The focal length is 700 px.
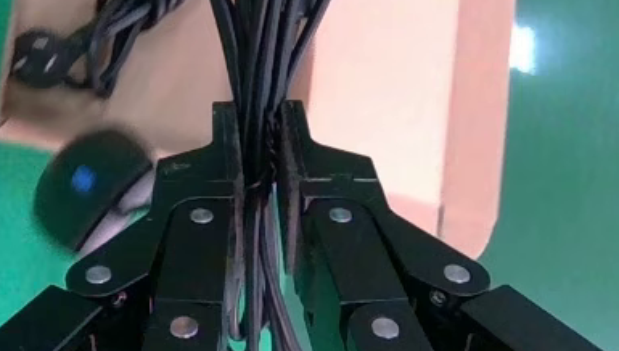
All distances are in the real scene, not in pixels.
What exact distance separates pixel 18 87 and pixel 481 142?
36.1cm

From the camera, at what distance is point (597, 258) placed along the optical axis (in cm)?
65.2

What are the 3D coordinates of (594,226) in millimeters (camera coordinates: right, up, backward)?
(245, -42, -651)

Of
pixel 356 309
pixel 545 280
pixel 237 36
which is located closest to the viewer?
pixel 356 309

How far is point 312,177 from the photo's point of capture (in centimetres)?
12.8

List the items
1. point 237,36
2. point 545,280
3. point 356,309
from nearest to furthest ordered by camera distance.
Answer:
1. point 356,309
2. point 237,36
3. point 545,280

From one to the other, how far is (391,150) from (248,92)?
15.42 inches

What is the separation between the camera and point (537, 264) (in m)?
0.61

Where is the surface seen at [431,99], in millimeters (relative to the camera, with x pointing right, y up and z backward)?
(93, 60, -556)

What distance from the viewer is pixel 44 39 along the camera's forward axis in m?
0.38

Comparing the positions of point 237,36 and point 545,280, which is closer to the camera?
point 237,36

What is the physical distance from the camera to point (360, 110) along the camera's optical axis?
20.32 inches

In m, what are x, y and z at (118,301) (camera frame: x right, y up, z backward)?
(-0.027, -0.018, -0.098)

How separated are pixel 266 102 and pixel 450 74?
440 millimetres

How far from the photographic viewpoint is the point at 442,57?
0.56 m

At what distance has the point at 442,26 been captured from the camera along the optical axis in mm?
564

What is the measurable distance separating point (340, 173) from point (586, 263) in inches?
22.33

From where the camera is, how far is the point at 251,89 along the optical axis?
5.81 inches

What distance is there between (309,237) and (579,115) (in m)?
0.58

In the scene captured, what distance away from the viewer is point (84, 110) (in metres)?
0.41

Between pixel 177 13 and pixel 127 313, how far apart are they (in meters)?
0.37

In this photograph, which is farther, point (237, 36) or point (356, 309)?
point (237, 36)
